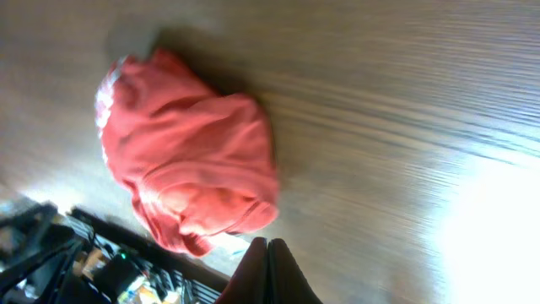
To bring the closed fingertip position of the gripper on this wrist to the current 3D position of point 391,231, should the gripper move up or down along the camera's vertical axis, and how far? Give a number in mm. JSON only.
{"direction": "down", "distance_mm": 38}

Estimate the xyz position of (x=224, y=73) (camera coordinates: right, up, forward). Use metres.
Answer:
(-0.038, 0.069, 0.241)

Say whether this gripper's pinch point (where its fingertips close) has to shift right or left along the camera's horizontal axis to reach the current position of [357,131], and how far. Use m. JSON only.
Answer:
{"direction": "right", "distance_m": 0.070}

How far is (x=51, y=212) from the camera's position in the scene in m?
0.314

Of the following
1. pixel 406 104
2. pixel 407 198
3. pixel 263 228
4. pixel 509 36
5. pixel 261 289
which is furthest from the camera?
pixel 263 228

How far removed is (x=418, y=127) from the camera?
0.191 m

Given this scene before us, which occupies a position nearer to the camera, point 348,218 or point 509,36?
point 509,36

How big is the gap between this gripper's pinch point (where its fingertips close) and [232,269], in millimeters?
360

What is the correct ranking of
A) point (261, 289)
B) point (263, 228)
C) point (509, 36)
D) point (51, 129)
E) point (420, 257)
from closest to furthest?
point (261, 289), point (509, 36), point (420, 257), point (263, 228), point (51, 129)

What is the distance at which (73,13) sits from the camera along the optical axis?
0.289 metres

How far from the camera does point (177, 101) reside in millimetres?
227

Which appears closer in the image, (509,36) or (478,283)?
(509,36)

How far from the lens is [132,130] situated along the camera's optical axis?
0.817 feet

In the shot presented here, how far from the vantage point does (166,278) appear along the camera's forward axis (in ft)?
1.582

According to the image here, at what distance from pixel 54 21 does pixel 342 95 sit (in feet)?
1.095

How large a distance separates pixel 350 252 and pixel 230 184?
15.1 centimetres

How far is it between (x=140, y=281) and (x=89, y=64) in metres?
0.395

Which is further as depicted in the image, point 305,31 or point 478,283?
point 478,283

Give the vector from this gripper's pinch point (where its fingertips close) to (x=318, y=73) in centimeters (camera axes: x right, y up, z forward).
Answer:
(3.8, 9.3, 10.9)

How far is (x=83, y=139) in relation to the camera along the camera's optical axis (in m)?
0.420

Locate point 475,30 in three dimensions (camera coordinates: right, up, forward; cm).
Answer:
(11.6, 6.8, 15.2)

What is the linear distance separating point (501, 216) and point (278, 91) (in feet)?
0.624

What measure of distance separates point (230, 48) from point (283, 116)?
0.234 ft

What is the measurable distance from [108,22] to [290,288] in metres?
0.313

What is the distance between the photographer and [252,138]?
0.226 meters

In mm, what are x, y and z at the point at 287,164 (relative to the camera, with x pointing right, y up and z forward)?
(19, -12, 262)

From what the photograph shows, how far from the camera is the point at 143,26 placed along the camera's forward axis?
25.6 centimetres
